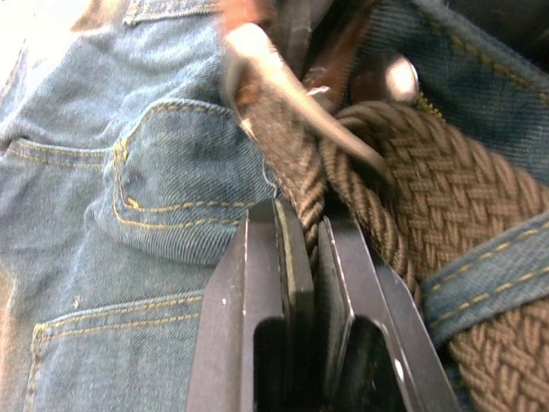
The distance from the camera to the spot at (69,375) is 13.7 centimetres.
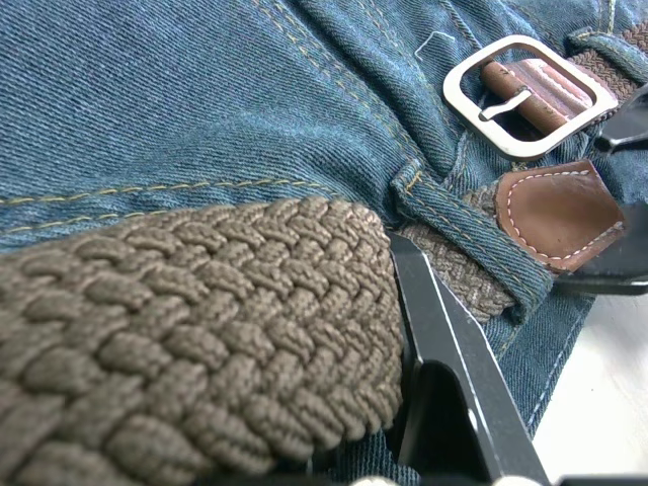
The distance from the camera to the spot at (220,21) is 10.4 centimetres.
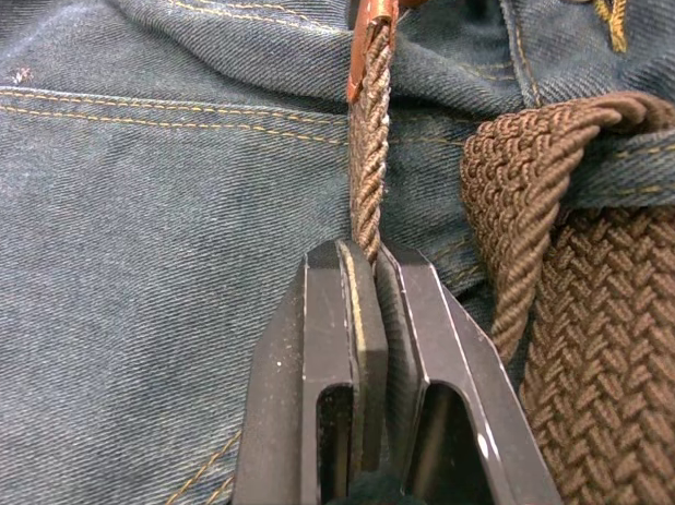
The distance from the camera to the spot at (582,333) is 7.6 centimetres.
